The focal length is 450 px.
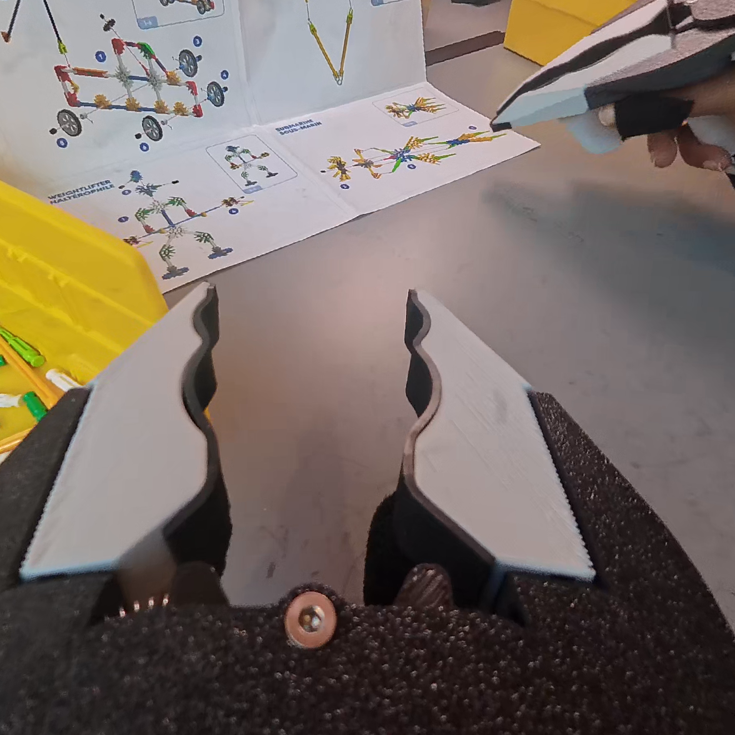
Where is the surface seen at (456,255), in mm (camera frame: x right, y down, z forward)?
(55, -73, 289)

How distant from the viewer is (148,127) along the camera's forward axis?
0.31 m

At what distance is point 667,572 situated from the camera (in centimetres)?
6.9

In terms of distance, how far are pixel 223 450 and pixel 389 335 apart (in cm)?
10.5

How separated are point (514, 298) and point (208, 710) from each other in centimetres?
25.7

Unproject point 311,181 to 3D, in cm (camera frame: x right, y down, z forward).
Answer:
(-4.4, -14.1, 32.4)

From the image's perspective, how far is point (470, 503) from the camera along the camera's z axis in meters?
0.07

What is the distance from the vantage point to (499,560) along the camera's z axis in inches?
2.64

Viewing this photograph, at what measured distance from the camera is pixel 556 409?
0.309 feet

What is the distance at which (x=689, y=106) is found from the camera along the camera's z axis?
252mm

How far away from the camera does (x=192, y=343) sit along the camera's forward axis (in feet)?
0.33

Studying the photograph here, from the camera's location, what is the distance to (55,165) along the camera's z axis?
287 millimetres

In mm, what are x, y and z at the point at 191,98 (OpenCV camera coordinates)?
(-137, -209, 317)

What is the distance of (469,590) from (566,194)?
1.115ft

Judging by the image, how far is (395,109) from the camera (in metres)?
0.40
